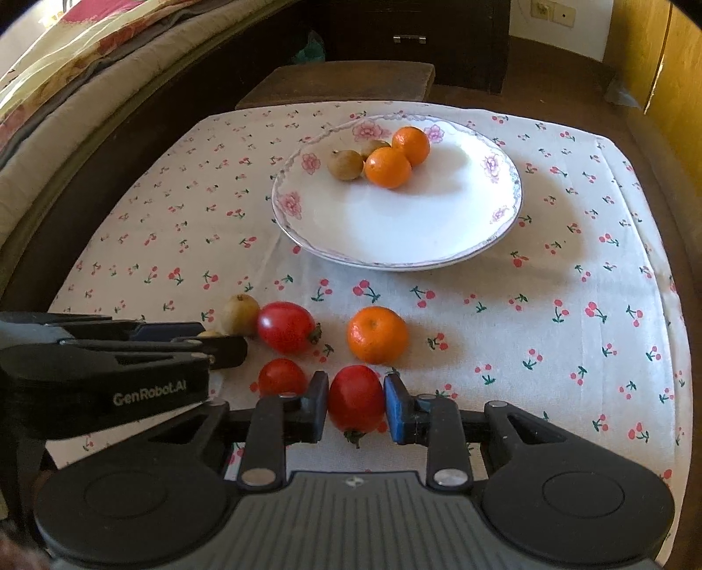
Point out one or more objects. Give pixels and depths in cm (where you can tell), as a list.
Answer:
- sofa (66, 88)
- white floral plate (395, 237): 22.8 cm
- large tomato (286, 328): 18.3 cm
- small tomato (282, 377): 17.0 cm
- red tomato (356, 399): 12.4 cm

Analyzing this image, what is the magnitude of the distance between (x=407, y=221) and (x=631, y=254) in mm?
192

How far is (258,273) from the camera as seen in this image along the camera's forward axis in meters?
0.236

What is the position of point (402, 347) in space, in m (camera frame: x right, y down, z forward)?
(0.026, 0.023, 0.178)

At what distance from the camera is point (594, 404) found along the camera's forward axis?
0.153 meters

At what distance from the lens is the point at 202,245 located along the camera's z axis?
10.14 inches

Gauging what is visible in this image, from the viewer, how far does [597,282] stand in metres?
0.188

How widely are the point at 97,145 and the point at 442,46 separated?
2.872 ft

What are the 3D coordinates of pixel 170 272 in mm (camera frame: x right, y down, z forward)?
(-157, -28, 248)

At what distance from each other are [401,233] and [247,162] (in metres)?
0.201

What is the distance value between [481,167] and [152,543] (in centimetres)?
28.9

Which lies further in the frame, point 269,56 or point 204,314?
point 269,56

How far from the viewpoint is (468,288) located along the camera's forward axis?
0.674 ft

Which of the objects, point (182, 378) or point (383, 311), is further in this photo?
point (383, 311)

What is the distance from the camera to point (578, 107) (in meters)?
0.732

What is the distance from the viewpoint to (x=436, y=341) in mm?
191

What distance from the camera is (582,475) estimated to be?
0.048m

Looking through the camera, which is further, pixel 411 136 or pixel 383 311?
pixel 411 136
